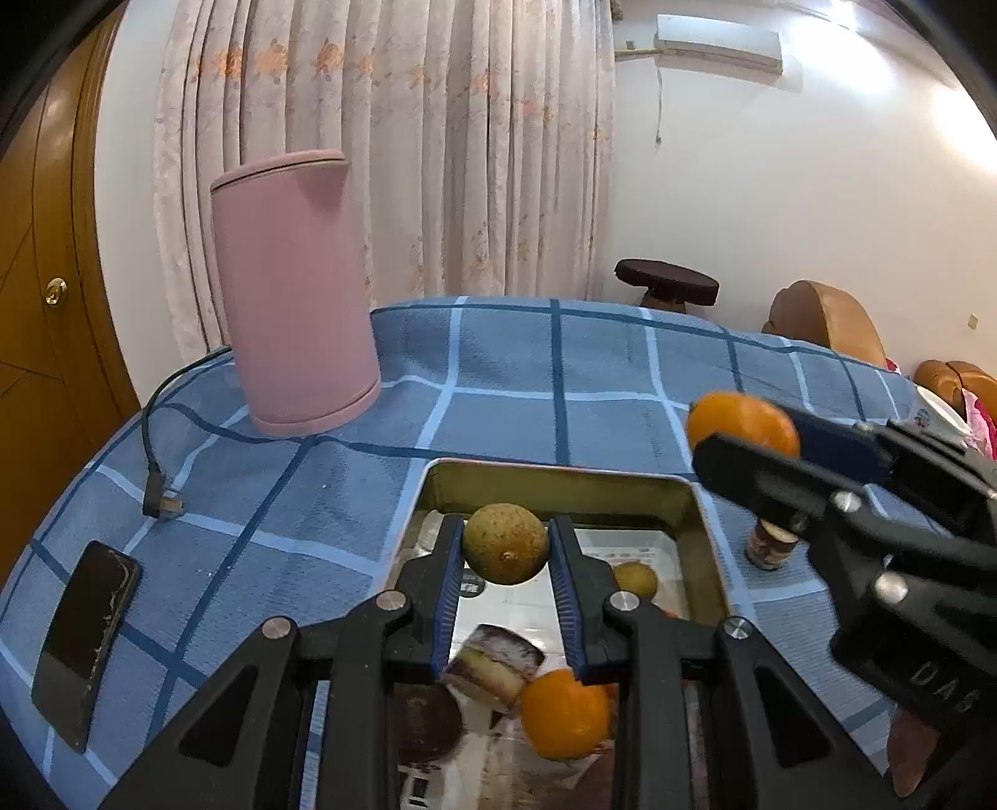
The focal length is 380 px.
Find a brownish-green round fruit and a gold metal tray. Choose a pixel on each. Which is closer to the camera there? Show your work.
Brownish-green round fruit: pixel (505, 544), depth ~ 10.3 cm
Gold metal tray: pixel (561, 483), depth ~ 20.9 cm
Depths: 10.3 < 20.9
Answer: brownish-green round fruit
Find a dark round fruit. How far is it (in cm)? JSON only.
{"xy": [427, 717], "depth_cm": 11.1}
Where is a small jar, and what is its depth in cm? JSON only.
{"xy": [770, 546], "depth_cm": 18.3}
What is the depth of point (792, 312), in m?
1.339
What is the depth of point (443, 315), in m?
0.388
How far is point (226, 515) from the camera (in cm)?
21.2
